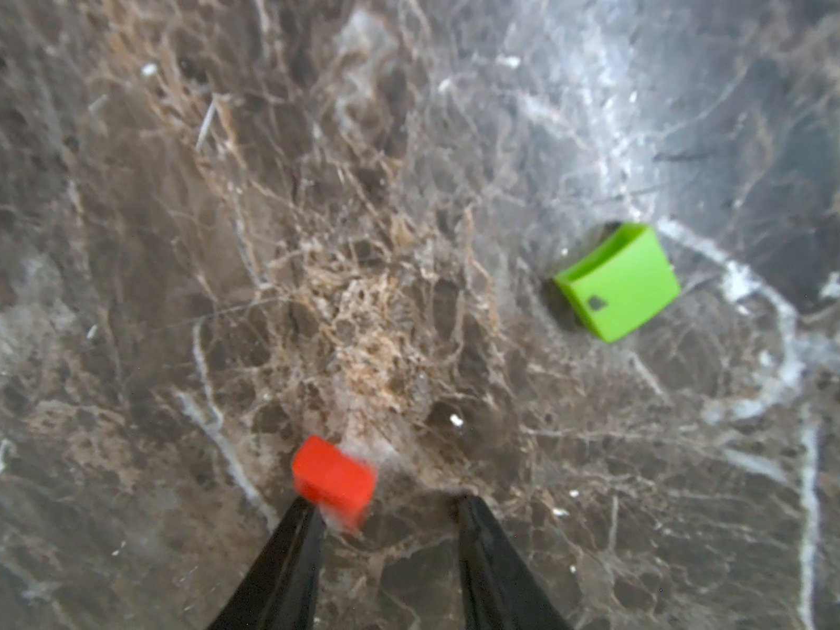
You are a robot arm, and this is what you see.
Q: Moving your eyes downward from the top of the picture, which do you hit first: the small red cap located at column 334, row 480 or the green cap located at column 621, row 285?
A: the green cap
Q: A guess about which side of the green cap located at column 621, row 285 the small red cap located at column 334, row 480 is on turned out incorrect. Which side was guessed, right or left?
A: right
Q: Which way, left or right in the camera view, would the green cap located at column 621, row 285 need to slide to close the horizontal gap with the small red cap located at column 334, row 480?
A: left
